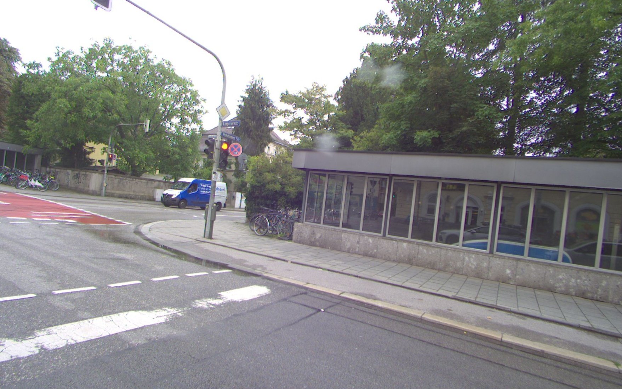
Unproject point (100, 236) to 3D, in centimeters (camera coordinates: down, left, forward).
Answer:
(110, 572, 932)

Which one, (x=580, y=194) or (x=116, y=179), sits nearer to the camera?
(x=580, y=194)

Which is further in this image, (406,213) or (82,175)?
(82,175)

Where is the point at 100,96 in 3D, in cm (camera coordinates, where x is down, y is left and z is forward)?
(-697, 1566, 2582)

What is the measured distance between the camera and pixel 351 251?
10.9 m

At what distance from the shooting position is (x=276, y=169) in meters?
18.1

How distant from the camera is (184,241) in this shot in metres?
10.1

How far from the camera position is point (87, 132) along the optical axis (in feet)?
92.7

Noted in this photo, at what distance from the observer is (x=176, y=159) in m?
31.7

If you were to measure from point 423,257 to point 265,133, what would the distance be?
41208 mm

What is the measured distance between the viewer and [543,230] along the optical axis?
11.8m

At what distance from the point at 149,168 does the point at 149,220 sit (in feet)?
59.6

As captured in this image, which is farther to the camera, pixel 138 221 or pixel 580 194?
pixel 138 221

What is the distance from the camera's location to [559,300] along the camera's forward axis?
763 centimetres

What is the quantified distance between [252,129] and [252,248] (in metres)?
39.2

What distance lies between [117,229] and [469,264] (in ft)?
34.4

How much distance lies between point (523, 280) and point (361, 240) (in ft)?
14.0

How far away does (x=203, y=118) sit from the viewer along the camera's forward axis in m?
33.8

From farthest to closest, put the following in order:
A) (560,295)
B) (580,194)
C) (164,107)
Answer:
(164,107)
(580,194)
(560,295)

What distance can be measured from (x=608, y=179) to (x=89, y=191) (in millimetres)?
30776

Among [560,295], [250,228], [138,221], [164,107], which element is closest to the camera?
[560,295]

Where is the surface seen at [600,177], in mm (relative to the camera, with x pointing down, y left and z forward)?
(-345, -6186, 7647)

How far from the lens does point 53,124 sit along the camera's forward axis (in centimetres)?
2526
